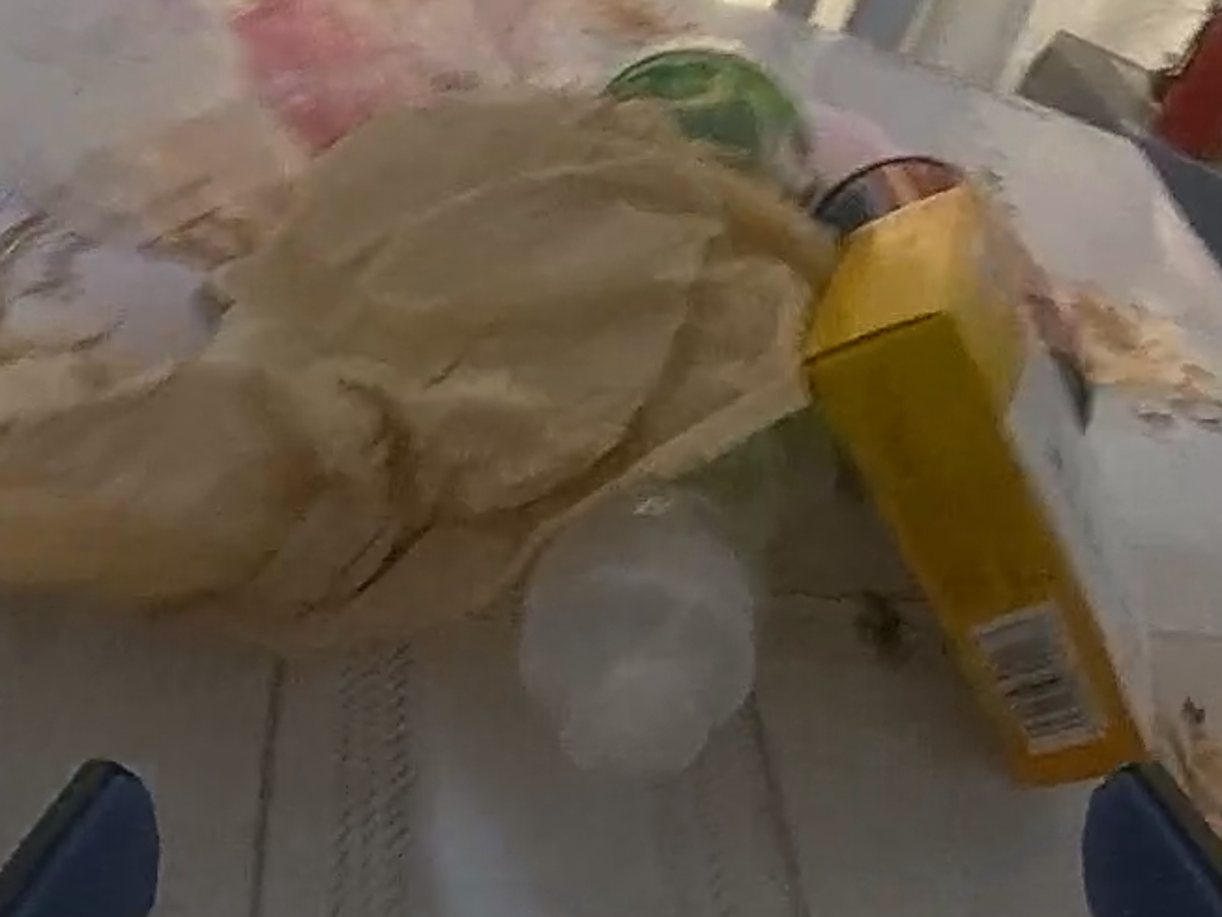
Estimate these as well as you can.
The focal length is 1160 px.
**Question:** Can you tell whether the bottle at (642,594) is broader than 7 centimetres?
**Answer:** no

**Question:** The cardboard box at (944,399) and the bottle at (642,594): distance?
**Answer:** They're about 6.2 centimetres apart.

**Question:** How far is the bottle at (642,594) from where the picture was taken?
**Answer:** The bottle at (642,594) sits about 18.9 centimetres away.

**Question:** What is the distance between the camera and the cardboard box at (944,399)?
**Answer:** It's about 19.3 centimetres away.

